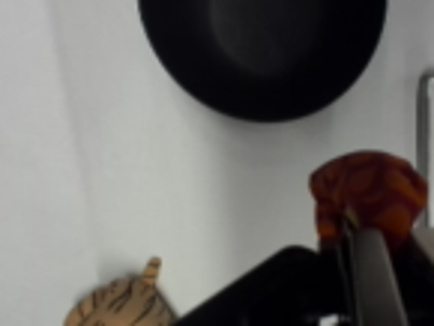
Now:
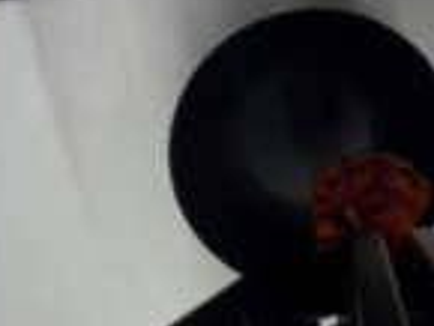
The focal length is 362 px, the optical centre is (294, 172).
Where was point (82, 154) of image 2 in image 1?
[59, 0]
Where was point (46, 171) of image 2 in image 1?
[25, 14]
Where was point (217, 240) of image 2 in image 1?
[172, 68]
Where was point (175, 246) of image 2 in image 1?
[138, 100]
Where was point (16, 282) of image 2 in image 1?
out of view
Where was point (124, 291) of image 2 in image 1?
[88, 139]
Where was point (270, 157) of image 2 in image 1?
[230, 21]
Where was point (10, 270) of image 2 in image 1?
out of view
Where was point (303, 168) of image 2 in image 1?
[259, 36]
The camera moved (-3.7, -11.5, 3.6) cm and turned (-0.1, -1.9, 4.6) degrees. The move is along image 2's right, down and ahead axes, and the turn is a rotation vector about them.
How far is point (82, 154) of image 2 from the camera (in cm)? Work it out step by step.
In image 1: (59, 0)
Lens distortion: small
With the camera's turn undone = (59, 0) rotated by (0.1, 1.9, -4.6) degrees = (63, 21)
Disparity in y = 21 - 154 = -133 px
Pixels from centre = 21 - 172 = -151 px
Depth = (focal length * move down - pixels from centre * move ahead) / disparity = (362 * (-11.5) - (-151) * 3.6) / (-133) = (-4163 - (-543.6)) / (-133) = -3619.4 / (-133) = 27.2 cm
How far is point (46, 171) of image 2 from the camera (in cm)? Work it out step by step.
In image 1: (25, 14)
Lens distortion: small
With the camera's turn undone = (25, 14) rotated by (0.1, 1.9, -4.6) degrees = (32, 38)
Disparity in y = 38 - 171 = -133 px
Pixels from centre = 38 - 172 = -134 px
Depth = (focal length * move down - pixels from centre * move ahead) / disparity = (362 * (-11.5) - (-134) * 3.6) / (-133) = (-4163 - (-482.4)) / (-133) = -3680.6 / (-133) = 27.7 cm
